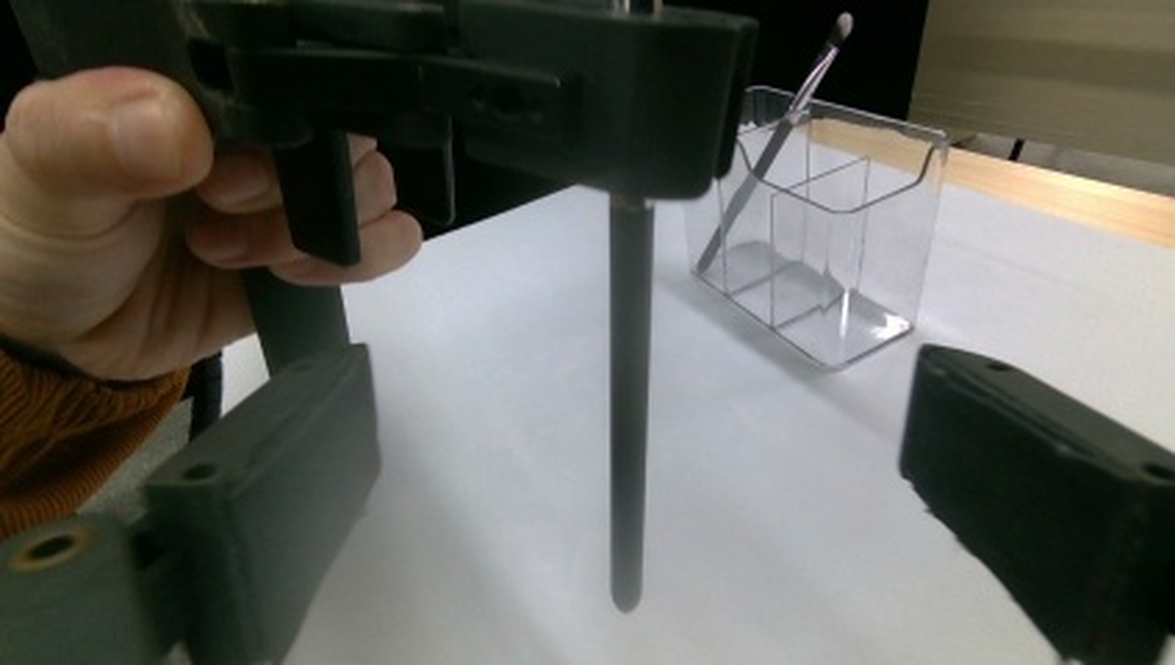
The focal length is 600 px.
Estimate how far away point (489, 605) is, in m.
0.227
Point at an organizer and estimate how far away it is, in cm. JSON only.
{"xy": [810, 228], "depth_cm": 25.8}
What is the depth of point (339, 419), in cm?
8.0
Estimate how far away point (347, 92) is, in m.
0.091
